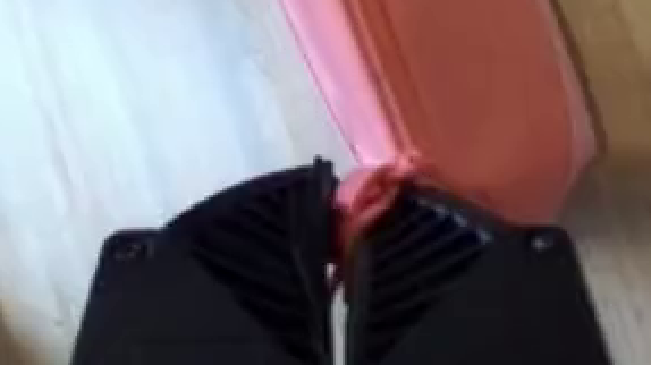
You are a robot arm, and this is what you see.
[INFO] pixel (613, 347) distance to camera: 29.9 centimetres
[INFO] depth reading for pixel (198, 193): 35.8 centimetres
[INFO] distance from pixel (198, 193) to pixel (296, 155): 4.9 centimetres
